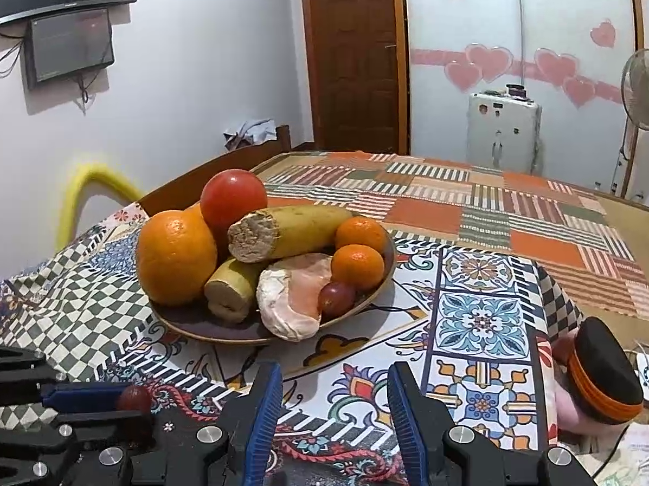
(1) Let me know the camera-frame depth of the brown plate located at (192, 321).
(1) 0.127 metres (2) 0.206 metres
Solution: (2) 0.206 metres
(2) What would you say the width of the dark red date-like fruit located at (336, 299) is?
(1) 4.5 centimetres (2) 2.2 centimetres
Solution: (2) 2.2 centimetres
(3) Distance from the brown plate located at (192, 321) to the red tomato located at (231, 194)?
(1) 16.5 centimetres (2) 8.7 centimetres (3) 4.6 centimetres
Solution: (2) 8.7 centimetres
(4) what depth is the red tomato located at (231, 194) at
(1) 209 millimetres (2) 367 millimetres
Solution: (1) 209 millimetres
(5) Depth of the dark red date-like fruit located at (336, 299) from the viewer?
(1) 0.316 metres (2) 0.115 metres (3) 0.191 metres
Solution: (3) 0.191 metres
